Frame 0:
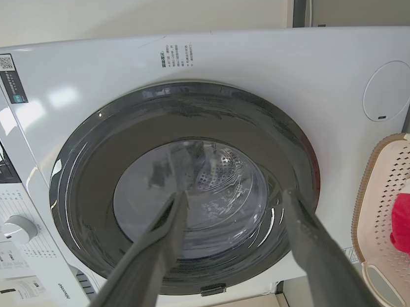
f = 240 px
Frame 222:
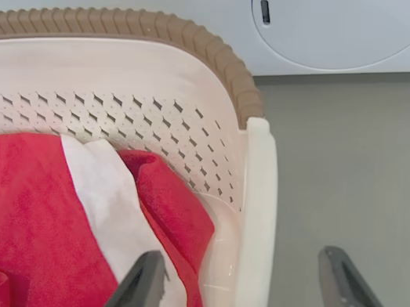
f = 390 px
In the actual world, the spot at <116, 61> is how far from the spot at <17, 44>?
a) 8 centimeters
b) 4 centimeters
b
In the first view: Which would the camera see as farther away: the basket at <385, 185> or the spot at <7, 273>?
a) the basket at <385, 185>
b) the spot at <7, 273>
b
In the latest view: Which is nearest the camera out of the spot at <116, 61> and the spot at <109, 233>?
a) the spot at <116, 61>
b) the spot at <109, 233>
a
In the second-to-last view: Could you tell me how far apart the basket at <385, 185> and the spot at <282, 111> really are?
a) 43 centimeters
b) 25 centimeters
b
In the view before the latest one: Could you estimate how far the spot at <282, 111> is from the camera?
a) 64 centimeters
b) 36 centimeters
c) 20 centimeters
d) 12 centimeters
b
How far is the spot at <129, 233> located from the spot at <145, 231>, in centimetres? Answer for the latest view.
1 centimeter
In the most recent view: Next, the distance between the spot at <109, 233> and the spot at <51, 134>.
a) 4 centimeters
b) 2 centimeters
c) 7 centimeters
c
